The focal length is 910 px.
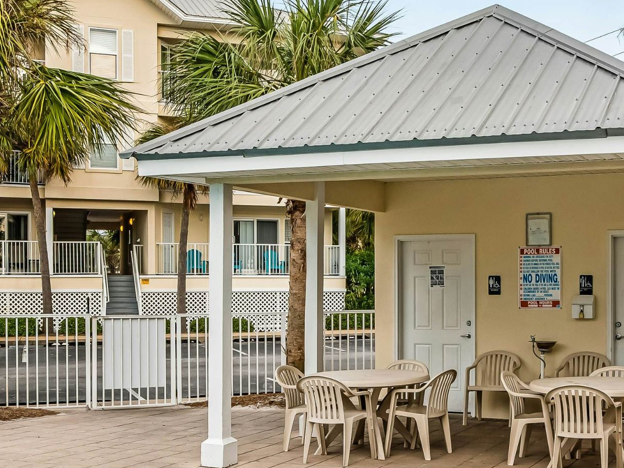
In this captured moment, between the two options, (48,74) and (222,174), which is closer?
(222,174)

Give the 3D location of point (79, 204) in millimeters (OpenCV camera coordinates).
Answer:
(-6389, -795, 27485)

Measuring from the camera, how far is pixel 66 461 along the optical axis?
9181 mm

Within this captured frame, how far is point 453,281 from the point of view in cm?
1108

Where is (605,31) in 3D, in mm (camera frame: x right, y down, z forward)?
(6958, -4831, 21120)

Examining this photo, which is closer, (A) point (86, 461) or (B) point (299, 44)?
(A) point (86, 461)

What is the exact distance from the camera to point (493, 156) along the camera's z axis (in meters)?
6.95

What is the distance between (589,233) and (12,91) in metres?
7.10

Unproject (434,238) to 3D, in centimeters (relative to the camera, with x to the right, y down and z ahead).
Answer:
(152, 5, 1121)

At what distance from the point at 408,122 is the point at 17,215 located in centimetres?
2265

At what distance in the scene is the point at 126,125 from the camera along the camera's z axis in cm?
1199

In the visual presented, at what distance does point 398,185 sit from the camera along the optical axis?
11.5 m

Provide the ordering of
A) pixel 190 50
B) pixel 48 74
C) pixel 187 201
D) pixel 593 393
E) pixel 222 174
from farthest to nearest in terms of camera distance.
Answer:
1. pixel 187 201
2. pixel 190 50
3. pixel 48 74
4. pixel 222 174
5. pixel 593 393

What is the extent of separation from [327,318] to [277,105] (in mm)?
4835

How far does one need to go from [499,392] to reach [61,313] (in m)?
18.6

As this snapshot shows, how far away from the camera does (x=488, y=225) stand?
1086 centimetres

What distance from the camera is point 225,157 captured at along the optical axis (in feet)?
26.7

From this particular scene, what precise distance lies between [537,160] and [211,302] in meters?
3.43

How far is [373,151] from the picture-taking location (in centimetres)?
740

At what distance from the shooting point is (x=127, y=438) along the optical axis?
1043cm

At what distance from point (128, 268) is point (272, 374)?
1379cm

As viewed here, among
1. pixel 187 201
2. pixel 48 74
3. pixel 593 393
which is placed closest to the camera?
pixel 593 393

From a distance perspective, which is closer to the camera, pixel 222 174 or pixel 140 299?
pixel 222 174
